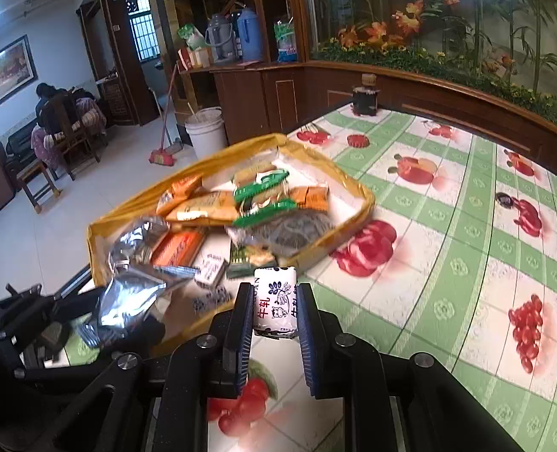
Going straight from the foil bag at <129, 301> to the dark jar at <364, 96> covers twenty-two inches.
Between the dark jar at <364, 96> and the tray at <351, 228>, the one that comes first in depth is the tray.
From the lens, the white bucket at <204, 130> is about sixty-nine inches away.
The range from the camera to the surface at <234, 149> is thirteen inches.
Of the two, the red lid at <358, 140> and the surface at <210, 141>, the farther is the surface at <210, 141>.
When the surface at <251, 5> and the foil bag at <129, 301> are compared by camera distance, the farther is the surface at <251, 5>.
